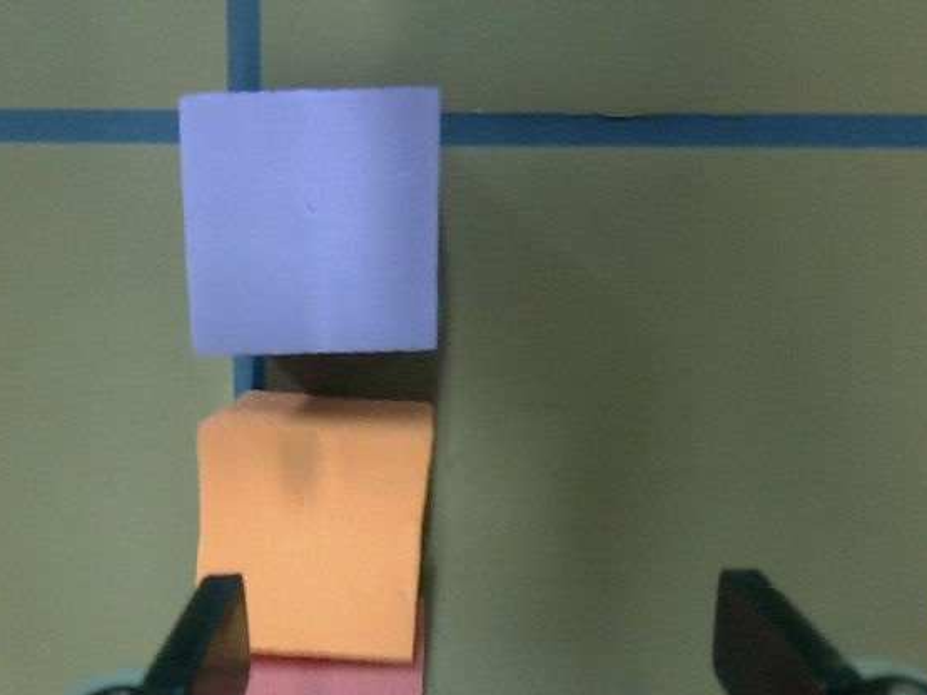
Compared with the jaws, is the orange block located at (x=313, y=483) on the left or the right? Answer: Left.
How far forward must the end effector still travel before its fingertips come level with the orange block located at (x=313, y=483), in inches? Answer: 1.4 in.
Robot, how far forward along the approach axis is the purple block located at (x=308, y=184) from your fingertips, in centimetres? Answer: 2.9 cm.
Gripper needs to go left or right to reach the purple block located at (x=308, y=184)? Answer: Left.
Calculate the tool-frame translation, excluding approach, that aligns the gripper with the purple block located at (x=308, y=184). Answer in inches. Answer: 1.5 in left / 3.2 in up.
